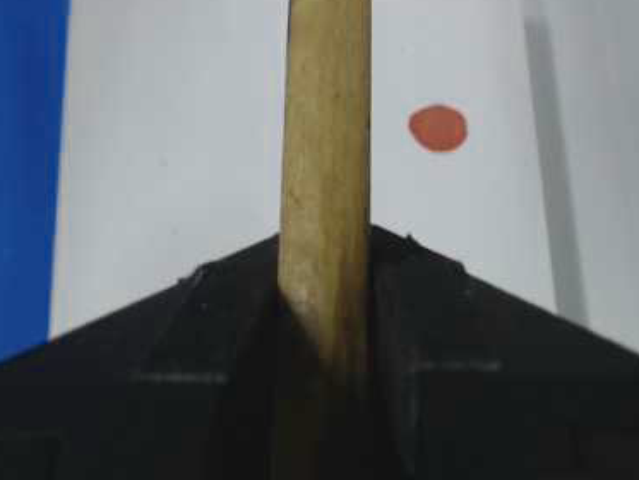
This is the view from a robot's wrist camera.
> i need the depth for the spot at <535, 198>
No need to be exact.
0.31 metres
> Does the spot at <89, 153> lie farther from the camera than the spot at <328, 153>? (yes/no)
yes
> Less than 0.14 metres between the lens and the spot at <143, 283>? (yes/no)
no
> From the camera, how far is the spot at <55, 129>? No need to be exact.
0.34 metres
